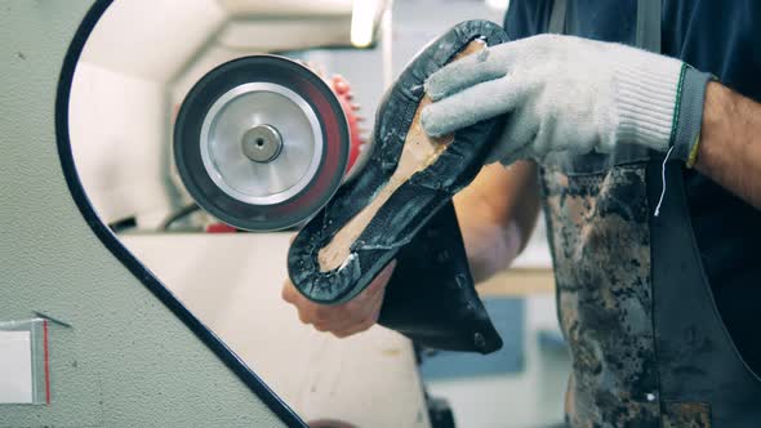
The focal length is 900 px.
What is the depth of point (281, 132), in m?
0.69
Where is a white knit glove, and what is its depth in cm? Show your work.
Location: (561, 97)
Endpoints: (427, 92), (701, 99)
Apparent size = sqrt((701 - 427)**2 + (99 - 92)**2) = 274 px
Physical size ~ 21.7 cm
Depth = focal length * physical size / apparent size = 900 * 21.7 / 274 = 71.3 cm
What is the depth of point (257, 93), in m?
0.69
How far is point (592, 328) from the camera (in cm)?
92.8
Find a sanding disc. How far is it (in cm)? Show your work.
Location: (261, 143)
Endpoints: (182, 106), (341, 179)
Apparent size = sqrt((341 - 182)**2 + (179 - 106)**2) = 175 px
Physical size ~ 13.5 cm
Depth = focal length * physical size / apparent size = 900 * 13.5 / 175 = 69.4 cm
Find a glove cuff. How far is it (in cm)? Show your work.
Location: (646, 98)
Endpoints: (646, 52), (646, 146)
Apparent size = 146 - 52 = 94 px
Physical size ~ 7.5 cm
Depth = focal length * physical size / apparent size = 900 * 7.5 / 94 = 71.8 cm
